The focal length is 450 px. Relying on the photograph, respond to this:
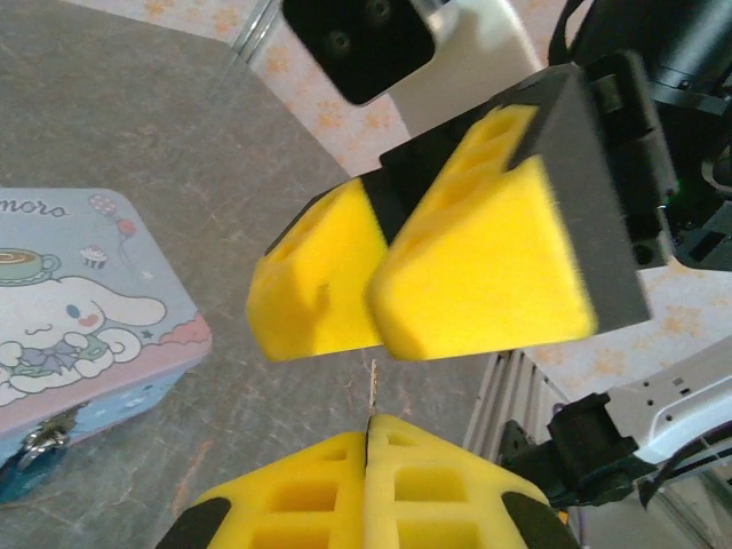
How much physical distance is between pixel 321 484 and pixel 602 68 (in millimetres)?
125

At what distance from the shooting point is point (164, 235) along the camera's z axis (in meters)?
0.402

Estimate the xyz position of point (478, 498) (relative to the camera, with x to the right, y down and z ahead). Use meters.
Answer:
(0.017, 0.031, 0.062)

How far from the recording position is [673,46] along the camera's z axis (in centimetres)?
15.6

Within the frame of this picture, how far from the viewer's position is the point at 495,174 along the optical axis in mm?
84

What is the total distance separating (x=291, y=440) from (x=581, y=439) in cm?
28.3

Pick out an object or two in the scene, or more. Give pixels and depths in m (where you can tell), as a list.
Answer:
- padlock [21, 475]: 0.212 m
- tin [104, 308]: 0.235 m
- key [372, 391]

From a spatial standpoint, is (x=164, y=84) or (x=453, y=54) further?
(x=164, y=84)

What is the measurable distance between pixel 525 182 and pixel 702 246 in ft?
0.579

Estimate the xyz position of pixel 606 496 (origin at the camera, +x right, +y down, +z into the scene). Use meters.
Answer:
(0.232, 0.209, 0.420)

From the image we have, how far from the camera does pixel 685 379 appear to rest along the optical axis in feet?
1.287

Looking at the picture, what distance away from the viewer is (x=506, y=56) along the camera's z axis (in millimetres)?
137

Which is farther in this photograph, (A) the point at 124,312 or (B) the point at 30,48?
(B) the point at 30,48

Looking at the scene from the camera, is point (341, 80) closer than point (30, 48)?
Yes

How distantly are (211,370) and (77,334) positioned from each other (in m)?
0.138

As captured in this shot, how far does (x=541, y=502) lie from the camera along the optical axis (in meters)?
0.061

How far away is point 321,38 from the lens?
0.141 meters

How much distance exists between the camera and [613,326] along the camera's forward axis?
8.7cm
